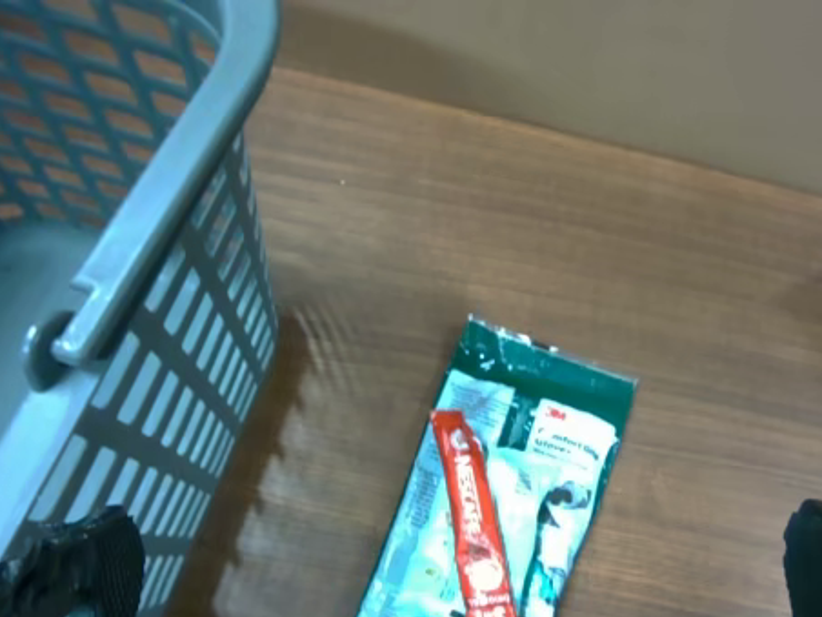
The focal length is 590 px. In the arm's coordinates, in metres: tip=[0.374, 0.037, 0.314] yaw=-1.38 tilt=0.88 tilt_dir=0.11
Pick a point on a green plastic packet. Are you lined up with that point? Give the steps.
Green plastic packet: pixel (542, 403)
Going straight down, the gripper lands at: (429, 575)
Gap right in the image ≈ 0.078 m
Gap up in the image ≈ 0.119 m
Image right, in the arm's axes = (cos(yaw), sin(yaw)) = (cos(-1.38), sin(-1.38)) = (0.190, -0.982)
Image up, in the arm's axes = (-sin(yaw), cos(yaw)) = (0.982, 0.190)
Move = gap right × image right + gap up × image up = 0.078 × (0.190, -0.982) + 0.119 × (0.982, 0.190) = (0.132, -0.054) m
Goal = tip + move = (0.374, 0.037) + (0.132, -0.054) = (0.506, -0.017) m
Distance to move = √(0.132² + (-0.054)²) = 0.143 m
Lined up (within 0.02 m)? 0.143 ≥ 0.02, so no
